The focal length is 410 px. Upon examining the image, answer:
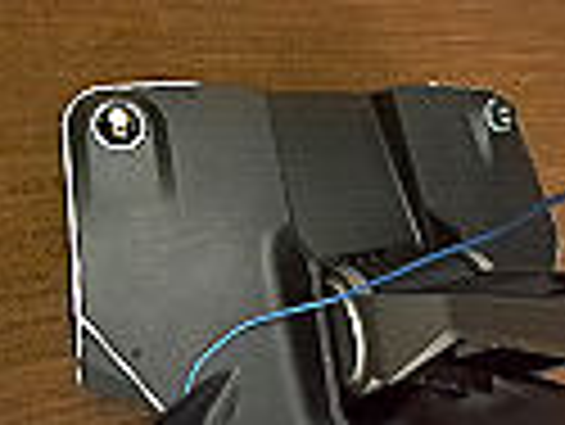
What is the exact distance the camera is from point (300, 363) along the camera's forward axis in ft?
1.365

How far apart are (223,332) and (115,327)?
0.335 ft

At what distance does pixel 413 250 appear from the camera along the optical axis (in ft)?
1.687

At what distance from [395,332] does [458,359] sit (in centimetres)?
5.3

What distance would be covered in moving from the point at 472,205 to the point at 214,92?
0.378 meters

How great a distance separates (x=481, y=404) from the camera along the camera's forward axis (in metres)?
0.325

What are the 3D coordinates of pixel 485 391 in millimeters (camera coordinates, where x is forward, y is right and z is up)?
(310, 156, -137)

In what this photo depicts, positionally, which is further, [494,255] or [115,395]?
[494,255]

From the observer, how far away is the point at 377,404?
42.6 centimetres

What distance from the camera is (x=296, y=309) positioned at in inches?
14.92

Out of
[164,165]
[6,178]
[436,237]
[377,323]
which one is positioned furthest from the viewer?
[6,178]

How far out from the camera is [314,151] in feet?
1.811

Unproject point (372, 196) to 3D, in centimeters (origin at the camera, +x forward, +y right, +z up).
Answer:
(55.6, 12.3, 2.2)

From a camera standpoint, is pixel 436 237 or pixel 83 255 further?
pixel 436 237

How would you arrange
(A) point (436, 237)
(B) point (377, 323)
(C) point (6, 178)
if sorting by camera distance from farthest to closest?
1. (C) point (6, 178)
2. (A) point (436, 237)
3. (B) point (377, 323)

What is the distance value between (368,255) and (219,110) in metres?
0.257

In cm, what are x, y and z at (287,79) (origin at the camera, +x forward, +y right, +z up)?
(72.7, 0.9, 23.6)

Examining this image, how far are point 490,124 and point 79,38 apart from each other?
26.64 inches

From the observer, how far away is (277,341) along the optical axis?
1.383 feet

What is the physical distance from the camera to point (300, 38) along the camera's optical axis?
2.578 ft

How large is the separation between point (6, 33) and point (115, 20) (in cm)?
16.7

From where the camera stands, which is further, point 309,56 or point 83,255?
point 309,56

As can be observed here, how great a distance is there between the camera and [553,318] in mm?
231
